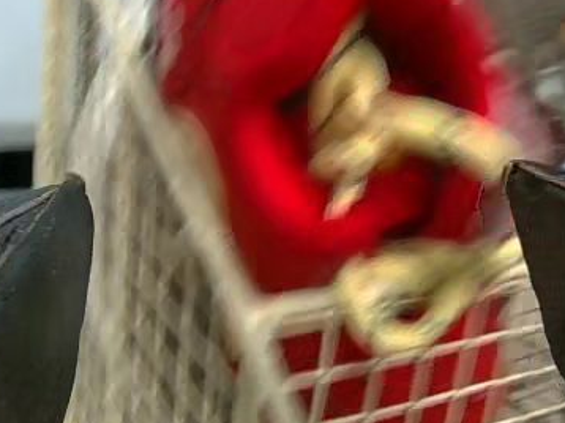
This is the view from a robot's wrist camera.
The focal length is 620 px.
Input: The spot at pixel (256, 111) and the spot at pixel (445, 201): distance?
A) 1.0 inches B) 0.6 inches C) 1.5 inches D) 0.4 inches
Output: C)
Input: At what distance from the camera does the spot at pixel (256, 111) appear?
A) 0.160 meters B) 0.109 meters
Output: B)
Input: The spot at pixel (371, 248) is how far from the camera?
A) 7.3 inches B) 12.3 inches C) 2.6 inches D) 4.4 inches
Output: D)
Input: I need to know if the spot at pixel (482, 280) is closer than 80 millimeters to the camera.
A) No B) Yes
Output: A)
